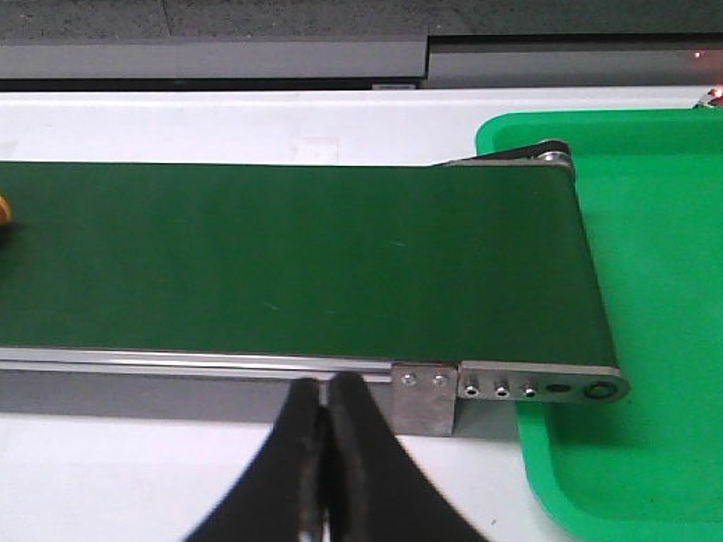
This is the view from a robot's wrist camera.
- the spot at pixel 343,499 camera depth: 84 mm.
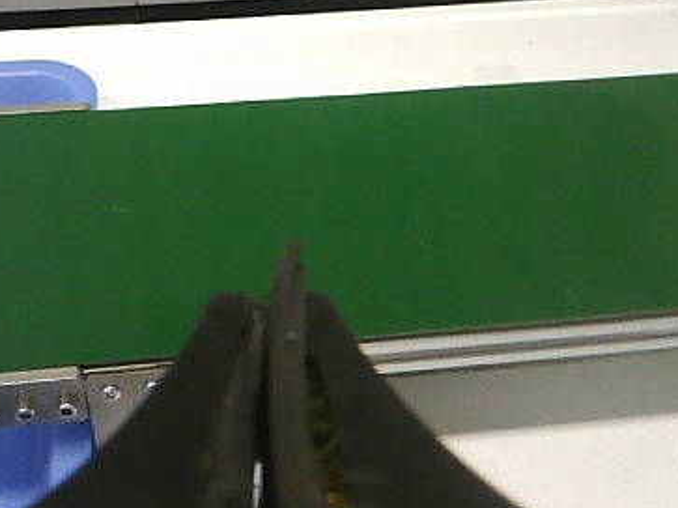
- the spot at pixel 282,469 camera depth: 87 mm.
